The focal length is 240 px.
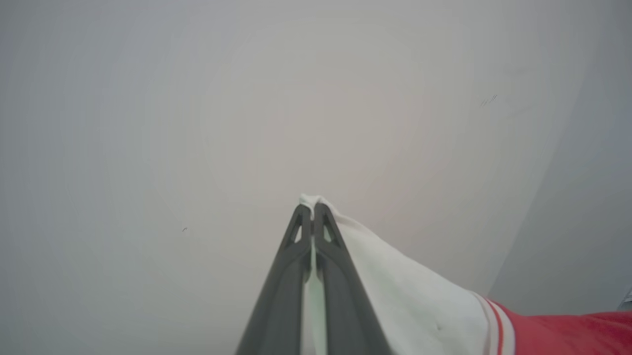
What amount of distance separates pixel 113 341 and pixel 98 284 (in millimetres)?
158

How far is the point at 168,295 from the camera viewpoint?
0.46m

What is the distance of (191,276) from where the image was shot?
45.0 cm

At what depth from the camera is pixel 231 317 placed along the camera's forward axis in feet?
1.63

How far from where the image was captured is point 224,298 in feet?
1.57

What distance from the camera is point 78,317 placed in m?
0.44

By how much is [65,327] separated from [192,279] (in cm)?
29.4

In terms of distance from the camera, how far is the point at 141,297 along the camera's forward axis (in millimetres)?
448

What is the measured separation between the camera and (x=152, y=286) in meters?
0.44

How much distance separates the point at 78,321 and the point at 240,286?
0.34 m

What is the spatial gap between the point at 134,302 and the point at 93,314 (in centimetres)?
9.0

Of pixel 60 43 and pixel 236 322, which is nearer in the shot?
pixel 60 43

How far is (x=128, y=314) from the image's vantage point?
1.492 feet

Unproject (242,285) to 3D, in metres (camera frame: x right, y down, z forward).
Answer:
(-0.152, 0.234, 0.478)

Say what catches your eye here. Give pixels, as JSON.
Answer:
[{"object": "garment", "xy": [424, 296]}]

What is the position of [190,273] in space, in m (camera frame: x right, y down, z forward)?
(-0.242, 0.199, 0.447)
